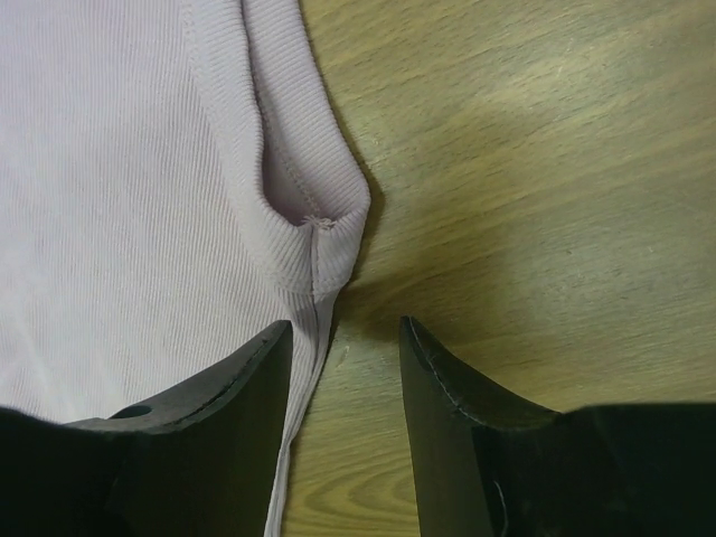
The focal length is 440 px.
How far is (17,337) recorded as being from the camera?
0.203 metres

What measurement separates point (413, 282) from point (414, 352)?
1.77 inches

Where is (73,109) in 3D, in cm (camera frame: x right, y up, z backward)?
(-10.8, 6.1, -16.5)

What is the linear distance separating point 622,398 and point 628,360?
0.014 metres

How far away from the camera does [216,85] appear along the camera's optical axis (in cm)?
14.8

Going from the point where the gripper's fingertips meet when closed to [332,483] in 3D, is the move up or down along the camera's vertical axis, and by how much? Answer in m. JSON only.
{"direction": "down", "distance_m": 0.068}

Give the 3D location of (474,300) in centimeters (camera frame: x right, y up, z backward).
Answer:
(3.8, -0.9, -14.6)

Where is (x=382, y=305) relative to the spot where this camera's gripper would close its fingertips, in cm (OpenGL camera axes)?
(1.3, 0.7, -0.6)

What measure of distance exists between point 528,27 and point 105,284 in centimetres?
18.0

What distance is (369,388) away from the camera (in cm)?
16.5

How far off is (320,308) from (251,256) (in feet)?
0.108

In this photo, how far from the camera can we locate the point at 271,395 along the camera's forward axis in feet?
0.346

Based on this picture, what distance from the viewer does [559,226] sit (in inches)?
5.27

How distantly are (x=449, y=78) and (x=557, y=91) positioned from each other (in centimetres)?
3.1

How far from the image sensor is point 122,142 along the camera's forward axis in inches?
6.44

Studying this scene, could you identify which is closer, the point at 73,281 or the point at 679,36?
the point at 679,36

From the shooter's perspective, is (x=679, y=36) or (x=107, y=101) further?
(x=107, y=101)

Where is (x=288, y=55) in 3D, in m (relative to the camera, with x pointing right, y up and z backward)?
(-0.023, 0.069, -0.140)

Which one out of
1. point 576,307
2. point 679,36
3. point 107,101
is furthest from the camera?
point 107,101

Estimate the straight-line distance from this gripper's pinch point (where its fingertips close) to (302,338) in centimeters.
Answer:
2.1

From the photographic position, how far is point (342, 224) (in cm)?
14.0

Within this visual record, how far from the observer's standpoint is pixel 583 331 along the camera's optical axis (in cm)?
14.0

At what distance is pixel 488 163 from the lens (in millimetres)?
134

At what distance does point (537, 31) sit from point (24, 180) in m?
0.198

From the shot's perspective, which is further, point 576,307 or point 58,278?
point 58,278

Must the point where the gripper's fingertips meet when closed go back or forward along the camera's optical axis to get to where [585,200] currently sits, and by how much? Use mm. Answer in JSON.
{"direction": "back", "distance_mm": 19}

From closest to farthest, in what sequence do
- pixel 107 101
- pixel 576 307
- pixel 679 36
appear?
pixel 679 36
pixel 576 307
pixel 107 101
